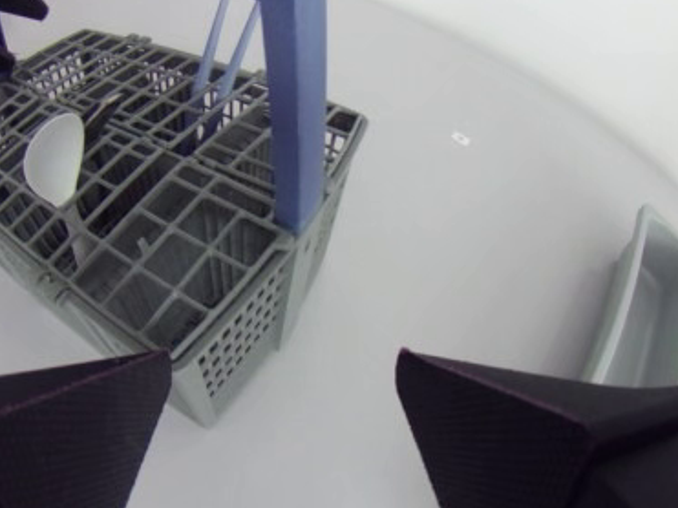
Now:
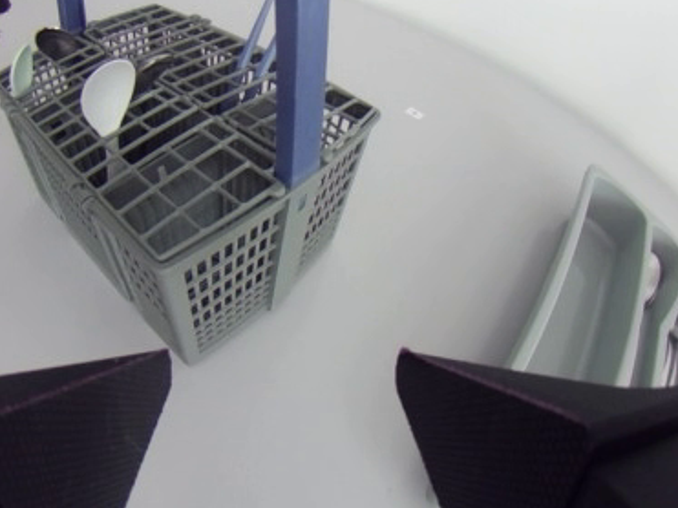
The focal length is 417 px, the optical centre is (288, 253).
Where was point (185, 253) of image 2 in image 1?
[196, 345]
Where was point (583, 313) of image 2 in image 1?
[628, 367]
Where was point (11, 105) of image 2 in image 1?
moved
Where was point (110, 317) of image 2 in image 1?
hidden
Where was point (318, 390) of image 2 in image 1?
[348, 459]
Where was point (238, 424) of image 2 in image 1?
[258, 495]
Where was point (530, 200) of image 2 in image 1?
[579, 239]
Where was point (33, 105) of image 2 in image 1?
moved
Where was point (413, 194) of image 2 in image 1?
[459, 233]
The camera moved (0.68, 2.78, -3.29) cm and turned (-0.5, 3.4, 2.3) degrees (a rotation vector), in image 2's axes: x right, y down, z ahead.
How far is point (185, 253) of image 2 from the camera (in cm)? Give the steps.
Same point in image 1: (196, 345)
Lens distortion: small
Corrected for the turn = (196, 345) rotated by (0.5, -3.4, -2.3) degrees = (174, 347)
Shift in y = 347 - 253 = 94 px
Pixels from centre = 347 - 253 = 94 px
Depth = (focal length * move down - pixels from centre * move ahead) / shift = (417 * 2.78 - 94 * (-3.29)) / 94 = (1159.26 - (-309.26)) / 94 = 1468.52 / 94 = 15.6 cm
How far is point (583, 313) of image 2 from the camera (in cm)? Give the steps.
Same point in image 1: (628, 367)
Lens distortion: too large to triangulate
Estimated depth ~ 29.5 cm
